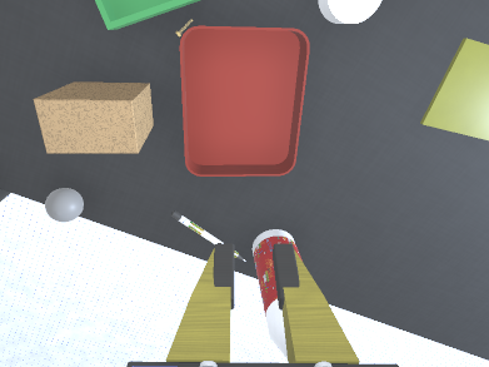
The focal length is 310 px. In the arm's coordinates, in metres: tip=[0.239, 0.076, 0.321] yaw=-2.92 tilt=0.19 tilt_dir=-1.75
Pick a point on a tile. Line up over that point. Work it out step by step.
Tile: pixel (478, 89)
Where the gripper would land: (227, 121)
Error right in the picture ≈ 0.283 m
Error up in the picture ≈ 0.032 m
Picture right, in the arm's axes = (cos(yaw), sin(yaw)) = (cos(-2.92), sin(-2.92)) = (-0.976, -0.220)
Picture up, in the arm's axes = (-sin(yaw), cos(yaw)) = (0.220, -0.976)
Move = error right × picture right + error up × picture up = 0.283 × (-0.976, -0.220) + 0.032 × (0.220, -0.976) = (-0.269, -0.093) m
New position = tip + move = (0.239, 0.076) + (-0.269, -0.093) = (-0.030, -0.017) m
Length of the move = √((-0.269)² + (-0.093)²) = 0.285 m
Lined up before the move (within 0.02 m)? 0.285 ≥ 0.02, so no
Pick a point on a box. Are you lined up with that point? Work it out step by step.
Box: pixel (95, 117)
Where the gripper would land: (227, 121)
Error right in the picture ≈ -0.112 m
Error up in the picture ≈ 0.029 m
Picture right, in the arm's axes = (cos(yaw), sin(yaw)) = (cos(-2.92), sin(-2.92)) = (-0.976, -0.220)
Picture up, in the arm's axes = (-sin(yaw), cos(yaw)) = (0.220, -0.976)
Move = error right × picture right + error up × picture up = -0.112 × (-0.976, -0.220) + 0.029 × (0.220, -0.976) = (0.116, -0.004) m
New position = tip + move = (0.239, 0.076) + (0.116, -0.004) = (0.355, 0.072) m
Length of the move = √(0.116² + (-0.004)²) = 0.116 m
Lined up (within 0.02 m)? 0.116 ≥ 0.02, so no
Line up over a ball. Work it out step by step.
Ball: pixel (64, 204)
Where the gripper would land: (227, 121)
Error right in the picture ≈ -0.183 m
Error up in the picture ≈ -0.082 m
Picture right, in the arm's axes = (cos(yaw), sin(yaw)) = (cos(-2.92), sin(-2.92)) = (-0.976, -0.220)
Picture up, in the arm's axes = (-sin(yaw), cos(yaw)) = (0.220, -0.976)
Move = error right × picture right + error up × picture up = -0.183 × (-0.976, -0.220) + (-0.082) × (0.220, -0.976) = (0.161, 0.120) m
New position = tip + move = (0.239, 0.076) + (0.161, 0.120) = (0.400, 0.196) m
Length of the move = √(0.161² + 0.120²) = 0.201 m
Lined up before the move (within 0.02 m)? 0.201 ≥ 0.02, so no
